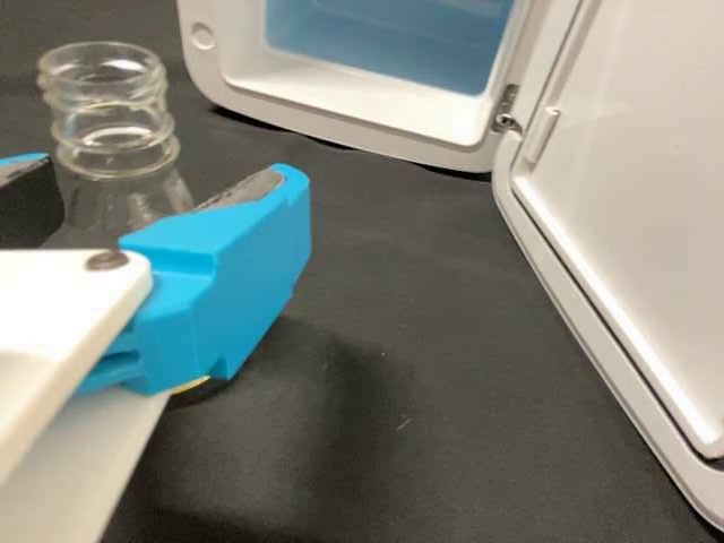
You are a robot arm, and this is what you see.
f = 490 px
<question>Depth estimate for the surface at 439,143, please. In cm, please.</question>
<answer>37.8 centimeters</answer>
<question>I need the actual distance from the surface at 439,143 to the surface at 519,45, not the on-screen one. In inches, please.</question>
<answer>3.3 inches</answer>
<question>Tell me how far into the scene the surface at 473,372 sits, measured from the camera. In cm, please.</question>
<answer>25.5 centimeters</answer>
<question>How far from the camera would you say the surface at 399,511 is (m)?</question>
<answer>0.201 meters</answer>
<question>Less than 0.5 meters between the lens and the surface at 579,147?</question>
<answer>yes</answer>
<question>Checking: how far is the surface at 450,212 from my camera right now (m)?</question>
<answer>0.354 meters</answer>
